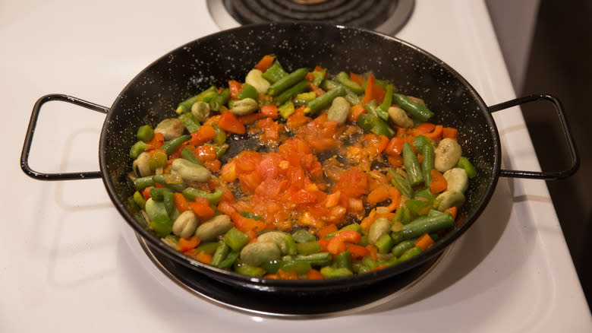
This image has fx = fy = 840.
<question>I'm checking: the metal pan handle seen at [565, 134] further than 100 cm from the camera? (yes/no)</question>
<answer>No</answer>
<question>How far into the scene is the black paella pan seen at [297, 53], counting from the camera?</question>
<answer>74.4 cm</answer>
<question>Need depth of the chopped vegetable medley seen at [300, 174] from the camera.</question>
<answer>65.6 cm</answer>
